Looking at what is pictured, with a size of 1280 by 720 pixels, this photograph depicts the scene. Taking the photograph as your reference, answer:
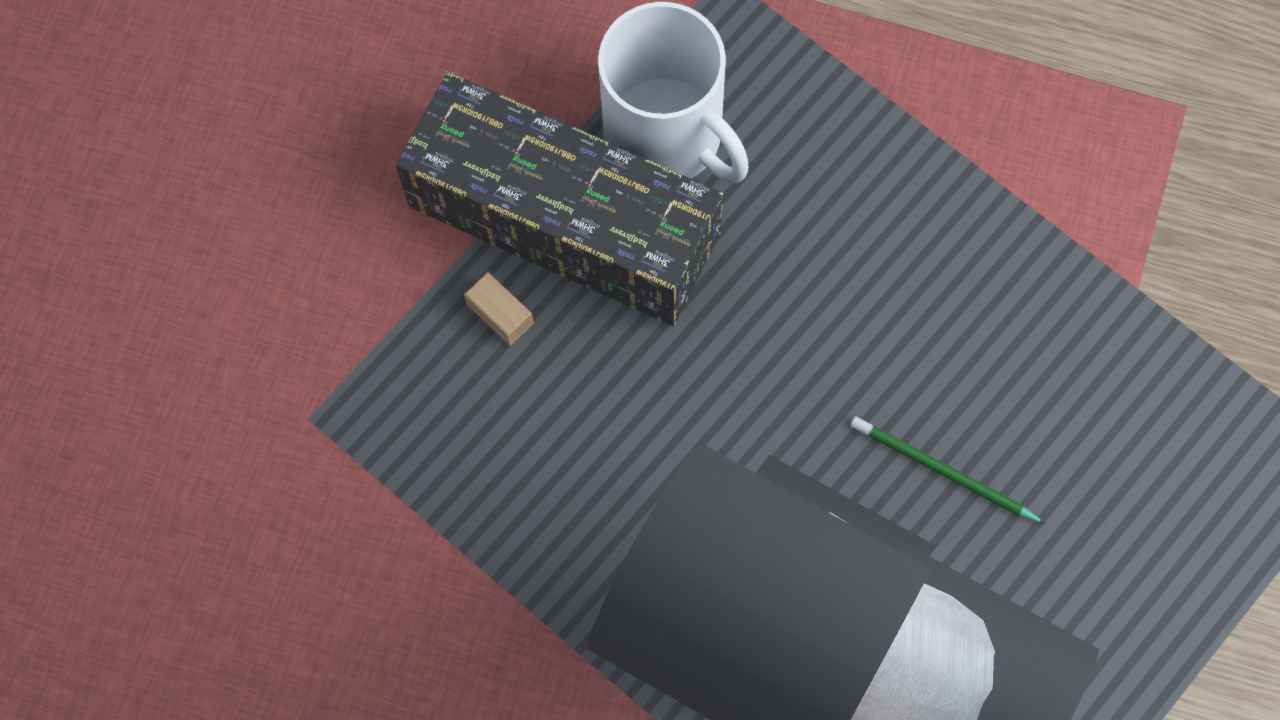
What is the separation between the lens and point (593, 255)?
1.308 m

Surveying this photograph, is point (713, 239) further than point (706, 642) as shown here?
Yes

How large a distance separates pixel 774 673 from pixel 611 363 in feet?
1.921

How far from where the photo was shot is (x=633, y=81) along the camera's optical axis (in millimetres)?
1407

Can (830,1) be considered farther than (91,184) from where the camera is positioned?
Yes

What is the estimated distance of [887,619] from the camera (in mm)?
792

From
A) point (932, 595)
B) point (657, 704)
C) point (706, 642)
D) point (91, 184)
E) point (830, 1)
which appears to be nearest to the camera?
point (706, 642)

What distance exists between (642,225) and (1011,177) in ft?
0.857

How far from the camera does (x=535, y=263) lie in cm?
138.1

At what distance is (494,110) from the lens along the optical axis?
1334mm

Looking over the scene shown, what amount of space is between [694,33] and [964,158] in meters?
0.205

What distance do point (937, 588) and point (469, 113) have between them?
0.518 metres

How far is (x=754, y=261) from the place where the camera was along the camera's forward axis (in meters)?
1.382

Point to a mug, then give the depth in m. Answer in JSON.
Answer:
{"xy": [666, 79], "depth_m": 1.415}

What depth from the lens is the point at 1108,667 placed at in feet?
4.272

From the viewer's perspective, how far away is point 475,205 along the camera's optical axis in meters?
1.325

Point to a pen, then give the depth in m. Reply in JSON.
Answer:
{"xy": [943, 469], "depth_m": 1.332}

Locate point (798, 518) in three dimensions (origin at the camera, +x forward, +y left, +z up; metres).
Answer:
(0.815, -0.061, -0.061)

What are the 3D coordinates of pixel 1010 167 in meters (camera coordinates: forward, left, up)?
(1.399, -0.245, 0.127)
